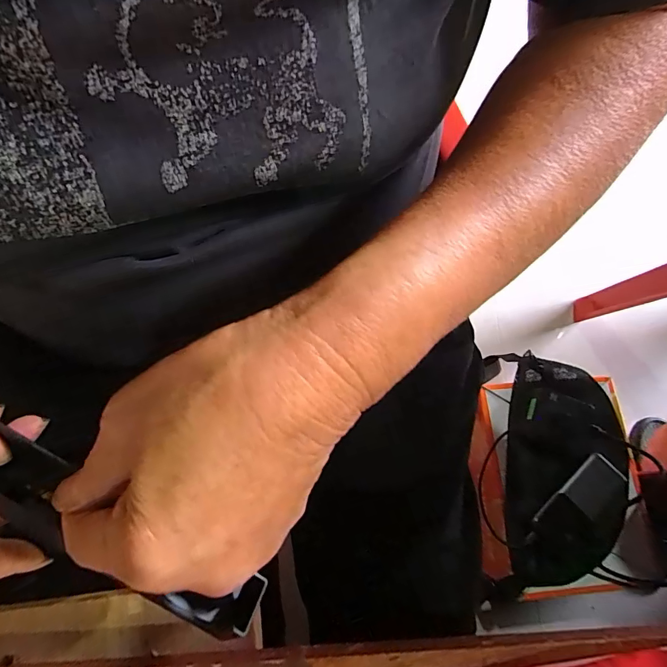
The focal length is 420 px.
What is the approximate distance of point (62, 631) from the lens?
0.751ft

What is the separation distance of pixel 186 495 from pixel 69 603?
176 millimetres

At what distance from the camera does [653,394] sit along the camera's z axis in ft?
2.467

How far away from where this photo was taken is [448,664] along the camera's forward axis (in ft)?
0.676

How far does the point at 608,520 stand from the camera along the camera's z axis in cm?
53.6

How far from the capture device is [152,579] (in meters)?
0.126

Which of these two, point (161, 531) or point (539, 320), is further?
point (539, 320)

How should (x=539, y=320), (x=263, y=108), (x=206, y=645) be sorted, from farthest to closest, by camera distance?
(x=539, y=320) > (x=206, y=645) > (x=263, y=108)

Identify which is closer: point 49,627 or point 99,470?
point 99,470

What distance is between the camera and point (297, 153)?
16.3 centimetres

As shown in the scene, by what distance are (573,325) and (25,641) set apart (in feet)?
2.771

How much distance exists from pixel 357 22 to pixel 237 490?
162 mm

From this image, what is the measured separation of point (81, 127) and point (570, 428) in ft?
1.997

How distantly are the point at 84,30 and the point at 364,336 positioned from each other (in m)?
0.117

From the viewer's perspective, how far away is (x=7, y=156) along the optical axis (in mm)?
136

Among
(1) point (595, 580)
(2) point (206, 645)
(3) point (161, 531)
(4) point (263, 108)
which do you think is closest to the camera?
(3) point (161, 531)

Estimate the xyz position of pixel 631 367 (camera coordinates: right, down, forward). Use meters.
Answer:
(0.551, 0.063, 0.780)

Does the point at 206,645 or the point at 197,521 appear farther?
the point at 206,645

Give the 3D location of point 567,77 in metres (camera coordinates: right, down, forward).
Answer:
(0.091, -0.099, 0.164)

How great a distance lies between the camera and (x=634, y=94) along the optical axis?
0.162 metres

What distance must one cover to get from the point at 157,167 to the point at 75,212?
0.034m

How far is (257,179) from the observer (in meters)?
0.164

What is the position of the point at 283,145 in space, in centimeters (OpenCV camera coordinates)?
(-1.9, -7.1, 16.0)
